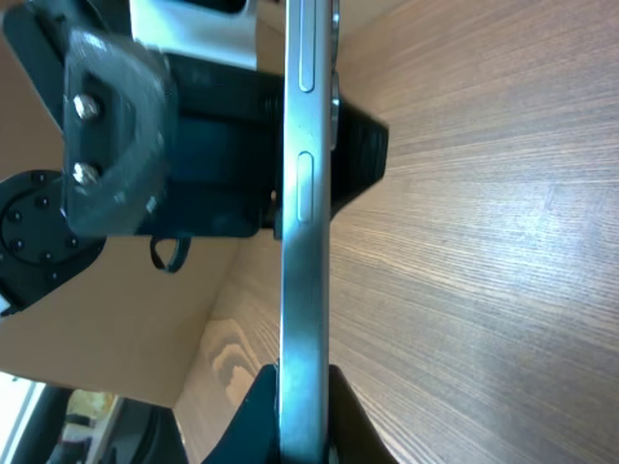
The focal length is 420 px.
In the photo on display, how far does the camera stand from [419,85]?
1.655 feet

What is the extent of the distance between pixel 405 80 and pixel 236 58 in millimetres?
421

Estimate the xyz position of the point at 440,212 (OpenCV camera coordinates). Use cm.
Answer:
(12.4, -1.9, 39.9)

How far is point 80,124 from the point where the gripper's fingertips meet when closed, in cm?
10.5

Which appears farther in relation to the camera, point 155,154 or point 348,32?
point 348,32

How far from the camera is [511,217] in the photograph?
33.2cm

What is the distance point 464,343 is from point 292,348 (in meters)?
0.291

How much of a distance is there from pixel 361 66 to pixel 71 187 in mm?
606

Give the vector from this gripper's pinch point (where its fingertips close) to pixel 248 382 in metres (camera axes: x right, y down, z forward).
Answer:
(-0.087, 0.183, 0.509)

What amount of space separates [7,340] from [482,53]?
82.1 centimetres

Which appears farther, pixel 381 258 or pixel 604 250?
pixel 381 258

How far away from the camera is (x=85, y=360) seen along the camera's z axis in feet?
2.475

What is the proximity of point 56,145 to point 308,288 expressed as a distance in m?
0.725

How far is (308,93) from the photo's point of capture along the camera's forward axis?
0.249 feet

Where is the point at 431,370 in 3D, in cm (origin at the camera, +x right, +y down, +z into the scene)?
(10.0, 11.3, 34.3)

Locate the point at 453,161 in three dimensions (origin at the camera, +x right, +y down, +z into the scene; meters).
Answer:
(0.140, -0.069, 0.410)

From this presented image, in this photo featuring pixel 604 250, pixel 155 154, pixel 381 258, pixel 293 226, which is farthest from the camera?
pixel 381 258

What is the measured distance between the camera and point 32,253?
0.206 m

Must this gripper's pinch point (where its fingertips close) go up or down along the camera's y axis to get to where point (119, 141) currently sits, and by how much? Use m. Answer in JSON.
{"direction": "up", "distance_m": 0.064}

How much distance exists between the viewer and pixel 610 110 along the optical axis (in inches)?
11.55

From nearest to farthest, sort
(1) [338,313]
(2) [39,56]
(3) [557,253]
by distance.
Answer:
(2) [39,56], (3) [557,253], (1) [338,313]

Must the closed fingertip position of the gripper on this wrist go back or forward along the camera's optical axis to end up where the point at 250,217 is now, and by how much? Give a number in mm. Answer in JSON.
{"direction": "forward", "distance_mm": 75}

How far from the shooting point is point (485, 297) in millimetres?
325

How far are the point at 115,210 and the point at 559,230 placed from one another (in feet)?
0.949

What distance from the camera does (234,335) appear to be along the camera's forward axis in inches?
27.62

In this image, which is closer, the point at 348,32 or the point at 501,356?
the point at 501,356

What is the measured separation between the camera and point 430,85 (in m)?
0.486
